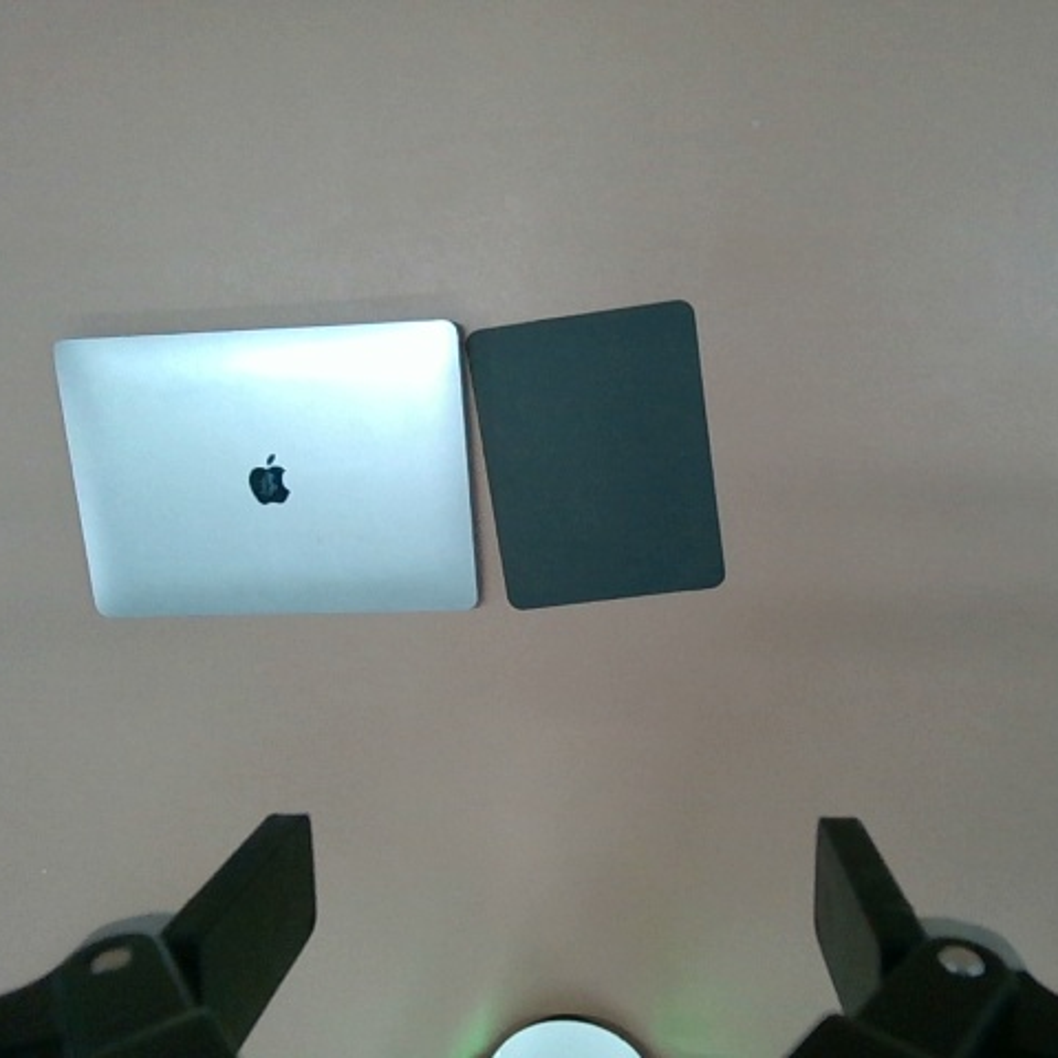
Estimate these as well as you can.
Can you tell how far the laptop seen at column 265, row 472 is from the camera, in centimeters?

63.1 cm.

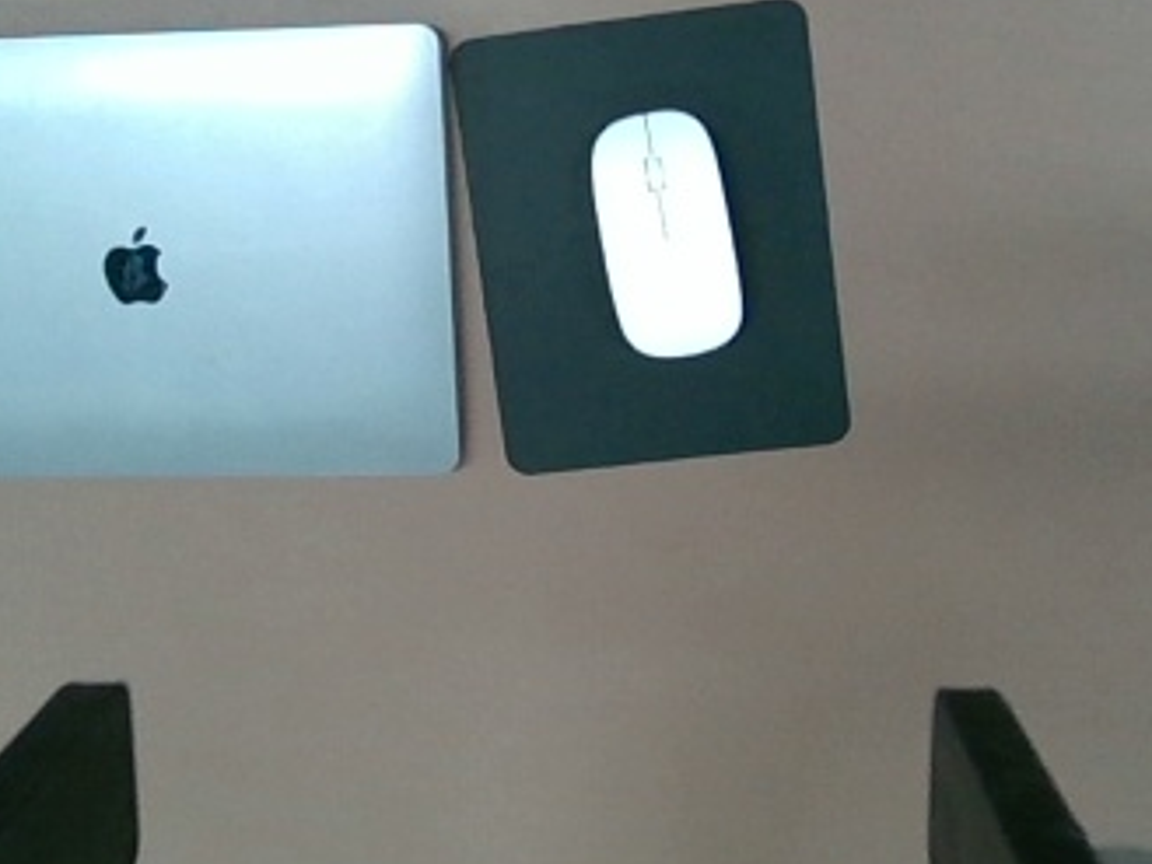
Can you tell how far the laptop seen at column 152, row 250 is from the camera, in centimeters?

63.9 cm.

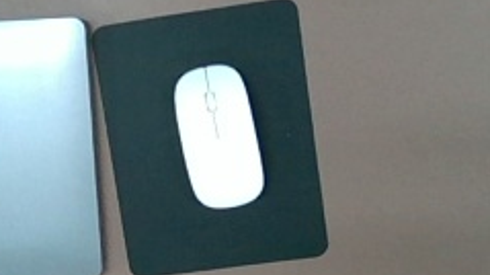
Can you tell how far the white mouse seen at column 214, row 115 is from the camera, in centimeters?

61.9 cm.

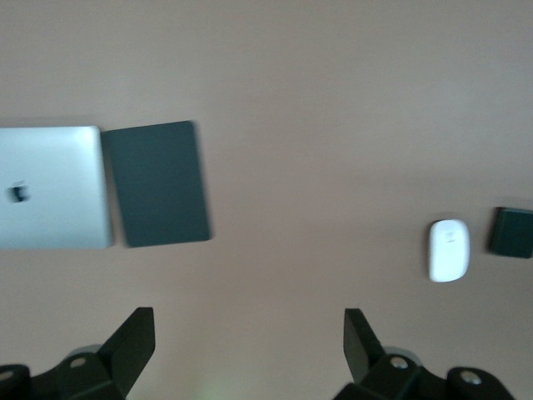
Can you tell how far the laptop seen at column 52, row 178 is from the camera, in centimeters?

55.0 cm.

